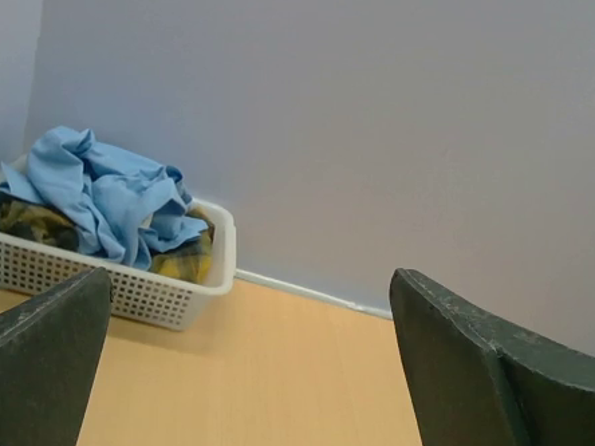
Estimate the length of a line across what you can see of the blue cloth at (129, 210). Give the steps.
Real size ≈ 24.3 cm
Opposite edges: (27, 166), (194, 239)
Size in the image = √((194 − 27)² + (239 − 166)²) = 182 px
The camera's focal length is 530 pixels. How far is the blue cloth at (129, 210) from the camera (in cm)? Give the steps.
Depth = focal length × real size ÷ size in the image = 530 × 24.3 ÷ 182 = 70.8 cm
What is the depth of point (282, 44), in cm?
76.5
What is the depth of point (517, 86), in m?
0.799
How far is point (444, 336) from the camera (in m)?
0.106
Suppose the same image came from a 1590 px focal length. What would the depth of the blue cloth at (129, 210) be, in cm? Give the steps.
Depth = focal length × real size ÷ size in the image = 1590 × 24.3 ÷ 182 = 212.3 cm
